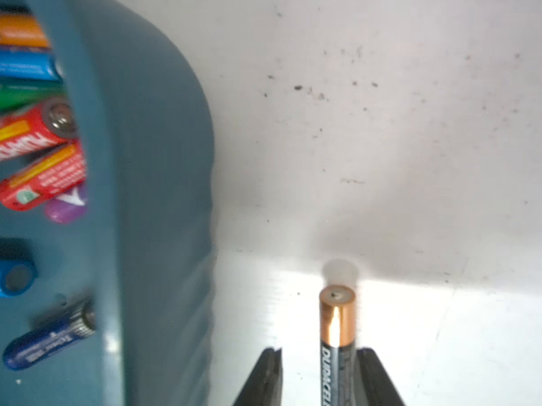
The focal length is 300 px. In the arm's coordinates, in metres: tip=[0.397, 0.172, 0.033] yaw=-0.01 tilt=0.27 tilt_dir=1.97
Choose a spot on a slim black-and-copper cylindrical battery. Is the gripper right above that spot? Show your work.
Slim black-and-copper cylindrical battery: at (338, 354)
Spot straight below the gripper: (316, 333)
Gap right in the picture: about 0.008 m
Gap up in the picture: about -0.006 m
Picture right, in the arm's axes = (cos(yaw), sin(yaw)) = (cos(-0.01), sin(-0.01)) = (1.000, -0.010)
Picture up, in the arm's axes = (-sin(yaw), cos(yaw)) = (0.010, 1.000)
Move = gap right * picture right + gap up * picture up = 0.008 * (1.000, -0.010) + (-0.006) * (0.010, 1.000) = (0.008, -0.006) m
Target = tip + move = (0.397, 0.172) + (0.008, -0.006) = (0.405, 0.166) m
Distance to move = sqrt(0.008^2 + (-0.006)^2) = 0.010 m
Lined up (within 0.02 m)? 0.010 < 0.02, so yes
